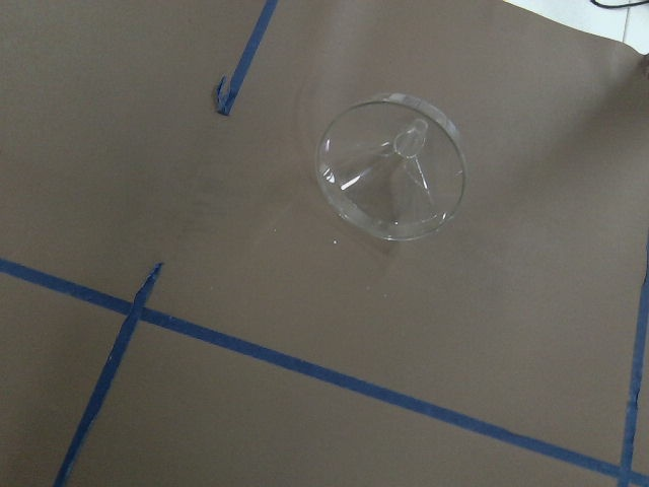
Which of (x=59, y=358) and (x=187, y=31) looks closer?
(x=59, y=358)

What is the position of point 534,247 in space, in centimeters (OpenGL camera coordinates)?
(17.9, -0.1, -40.1)

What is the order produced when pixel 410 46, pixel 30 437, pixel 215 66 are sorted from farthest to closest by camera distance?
pixel 410 46 > pixel 215 66 > pixel 30 437

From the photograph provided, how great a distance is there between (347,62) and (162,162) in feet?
0.604

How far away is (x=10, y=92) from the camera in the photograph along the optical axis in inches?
14.68

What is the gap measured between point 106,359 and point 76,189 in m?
0.132

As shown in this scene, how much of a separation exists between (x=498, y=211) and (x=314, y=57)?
0.210 metres

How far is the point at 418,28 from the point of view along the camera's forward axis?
0.440 m

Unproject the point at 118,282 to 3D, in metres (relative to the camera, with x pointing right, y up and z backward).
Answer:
(-0.153, -0.028, -0.350)

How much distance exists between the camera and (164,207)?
0.367 m

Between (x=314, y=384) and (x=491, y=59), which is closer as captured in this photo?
(x=314, y=384)

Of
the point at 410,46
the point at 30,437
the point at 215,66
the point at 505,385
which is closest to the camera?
the point at 30,437

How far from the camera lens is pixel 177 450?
1.078 feet

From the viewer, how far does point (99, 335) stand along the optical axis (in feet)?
1.114

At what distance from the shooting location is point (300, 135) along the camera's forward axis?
39.7 cm

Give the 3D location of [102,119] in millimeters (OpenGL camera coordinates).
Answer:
(-178, 101, -378)

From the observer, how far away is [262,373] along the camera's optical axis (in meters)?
0.348

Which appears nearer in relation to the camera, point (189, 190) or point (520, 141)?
point (189, 190)

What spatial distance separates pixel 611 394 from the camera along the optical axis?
0.380 metres

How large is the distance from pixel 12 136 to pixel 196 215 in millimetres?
155

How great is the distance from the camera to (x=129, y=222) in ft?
1.185

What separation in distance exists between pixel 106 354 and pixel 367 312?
194 mm

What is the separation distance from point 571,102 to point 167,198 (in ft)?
1.233
